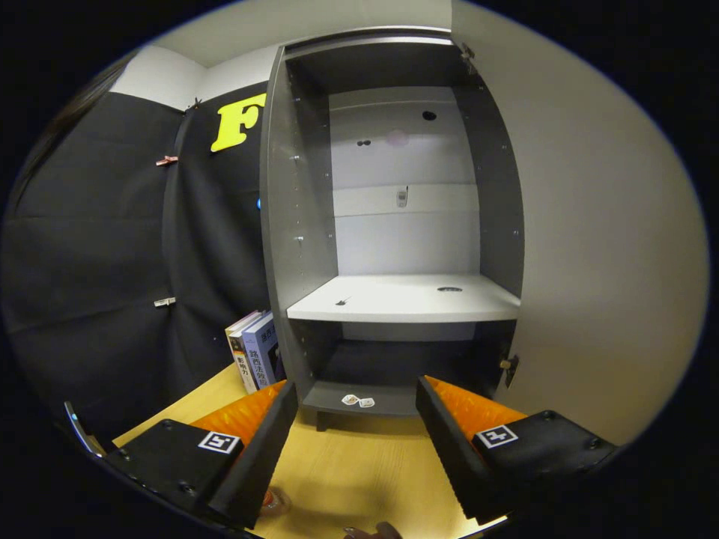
The camera sees pixel (366, 269) at a depth of 0.551 m.
Looking through the camera, pixel (347, 340) is about 0.605 m away.
A string stretched from the shelf at (406, 298) to the cabinet at (395, 224) would measure 0.235 m.
In this image, the depth of the cabinet at (395, 224) is roughly 0.523 m.
